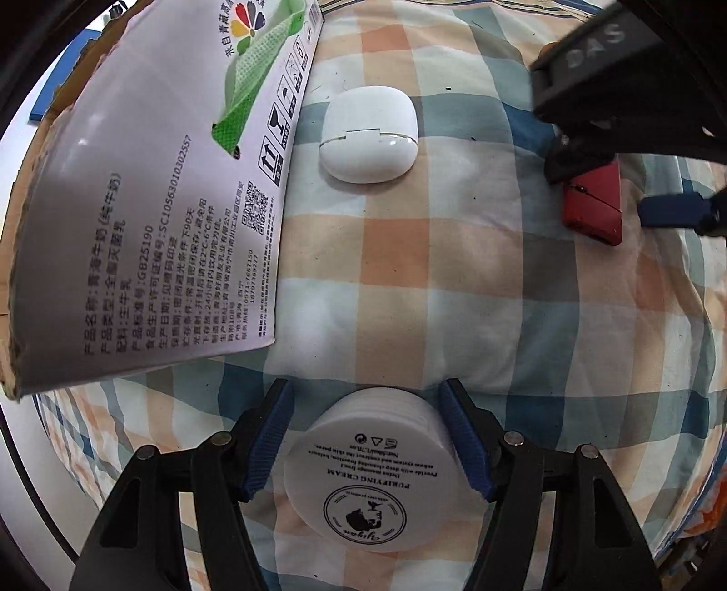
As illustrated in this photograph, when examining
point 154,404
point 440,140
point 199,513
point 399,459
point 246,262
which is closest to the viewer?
point 199,513

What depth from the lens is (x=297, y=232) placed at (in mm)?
141

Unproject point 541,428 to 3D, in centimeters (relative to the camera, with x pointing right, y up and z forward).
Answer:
(9.4, -6.4, 11.8)

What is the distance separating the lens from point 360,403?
0.330 feet

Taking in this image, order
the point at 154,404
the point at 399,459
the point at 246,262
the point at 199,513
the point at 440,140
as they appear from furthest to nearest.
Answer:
the point at 154,404, the point at 440,140, the point at 246,262, the point at 399,459, the point at 199,513

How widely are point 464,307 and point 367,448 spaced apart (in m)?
0.076

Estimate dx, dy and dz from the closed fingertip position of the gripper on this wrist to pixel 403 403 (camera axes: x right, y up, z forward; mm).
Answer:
(15, -2, -27)

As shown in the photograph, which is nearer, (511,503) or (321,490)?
(511,503)

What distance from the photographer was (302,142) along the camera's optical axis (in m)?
0.141

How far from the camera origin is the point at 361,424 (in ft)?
0.299

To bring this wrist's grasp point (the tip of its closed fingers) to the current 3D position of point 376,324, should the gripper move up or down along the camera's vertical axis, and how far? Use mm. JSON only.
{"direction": "up", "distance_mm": 28}

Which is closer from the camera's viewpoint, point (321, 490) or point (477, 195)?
point (321, 490)

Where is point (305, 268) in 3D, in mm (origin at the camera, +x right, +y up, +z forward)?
(-31, 21, 140)

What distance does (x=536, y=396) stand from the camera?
11.9 cm

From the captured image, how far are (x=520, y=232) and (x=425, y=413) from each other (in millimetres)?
99

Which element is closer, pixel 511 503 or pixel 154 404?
pixel 511 503

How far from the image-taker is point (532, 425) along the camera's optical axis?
0.389ft

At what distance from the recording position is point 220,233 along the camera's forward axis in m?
0.090

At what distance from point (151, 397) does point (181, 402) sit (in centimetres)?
3.9

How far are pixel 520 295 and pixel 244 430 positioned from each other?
0.131 metres

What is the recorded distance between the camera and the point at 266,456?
0.260ft

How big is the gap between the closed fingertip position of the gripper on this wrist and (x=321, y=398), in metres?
0.025

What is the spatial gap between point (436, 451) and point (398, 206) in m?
0.112

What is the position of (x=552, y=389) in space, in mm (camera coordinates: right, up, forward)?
(98, -42, 118)

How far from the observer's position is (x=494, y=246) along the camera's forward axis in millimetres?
123

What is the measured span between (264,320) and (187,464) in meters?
0.076

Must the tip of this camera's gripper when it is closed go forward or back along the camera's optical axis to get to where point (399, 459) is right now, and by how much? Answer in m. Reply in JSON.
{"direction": "back", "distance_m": 0.042}
